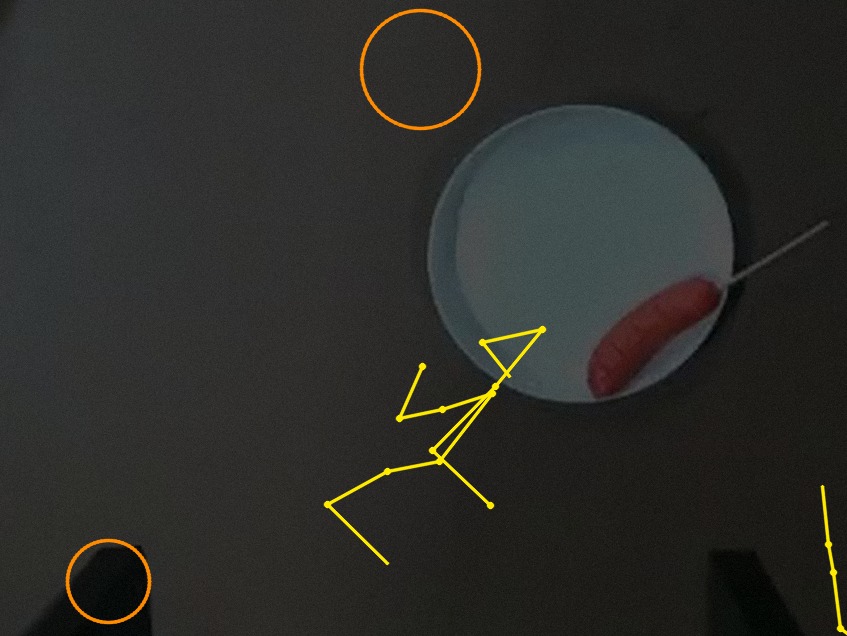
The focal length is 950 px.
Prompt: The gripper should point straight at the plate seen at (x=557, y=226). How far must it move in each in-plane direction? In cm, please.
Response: right by 5.0 cm, up by 0.5 cm

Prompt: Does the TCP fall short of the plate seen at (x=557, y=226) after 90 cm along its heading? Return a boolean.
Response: false

